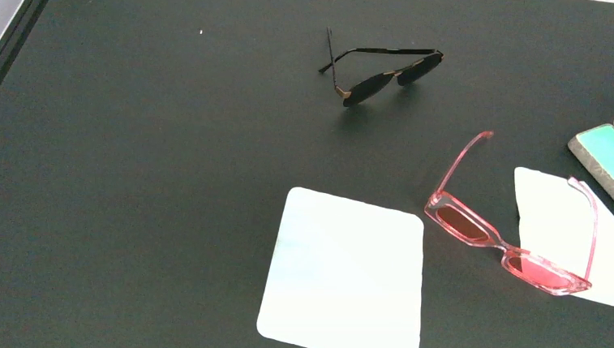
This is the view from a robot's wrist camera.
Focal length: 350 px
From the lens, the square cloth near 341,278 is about 30.6 centimetres away.
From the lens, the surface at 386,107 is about 41.5 centimetres away.
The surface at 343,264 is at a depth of 31.2 centimetres.
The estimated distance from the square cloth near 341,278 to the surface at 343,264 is 1.2 centimetres.
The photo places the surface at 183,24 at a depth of 44.3 centimetres.
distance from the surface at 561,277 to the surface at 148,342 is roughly 34.2 centimetres
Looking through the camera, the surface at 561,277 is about 29.7 centimetres away.
